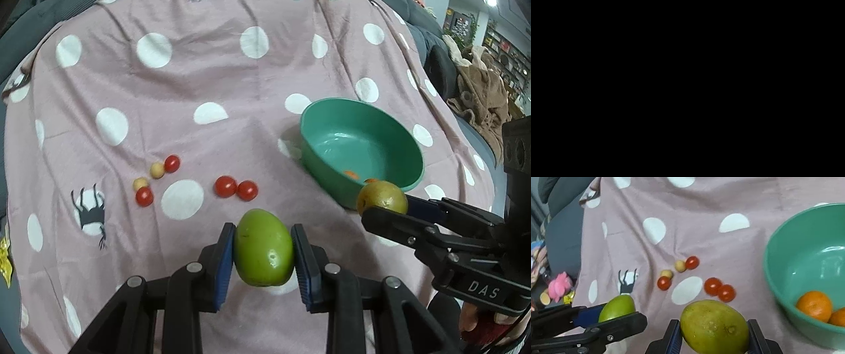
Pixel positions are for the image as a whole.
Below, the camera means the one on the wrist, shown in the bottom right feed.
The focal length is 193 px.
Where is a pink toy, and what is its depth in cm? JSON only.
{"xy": [560, 288], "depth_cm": 65.2}
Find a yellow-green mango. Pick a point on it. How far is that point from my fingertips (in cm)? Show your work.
Where the fingertips would meet: pixel (715, 327), depth ≈ 12.9 cm
Yellow-green mango: pixel (715, 329), depth ≈ 10.2 cm
Forward = object depth − fingertip depth = 10.2 − 12.9 = -2.7 cm
Right of the fingertips ≈ 0.0 cm
Down from the fingertips ≈ -0.7 cm
Straight-line distance = √(forward² + right² + down²) = √((-2.7)² + 0.0² + (-0.7)²) = 2.8 cm
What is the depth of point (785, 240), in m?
0.249
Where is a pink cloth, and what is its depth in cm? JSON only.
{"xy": [746, 191], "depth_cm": 40.0}
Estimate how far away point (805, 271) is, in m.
0.266
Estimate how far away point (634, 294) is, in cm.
37.8
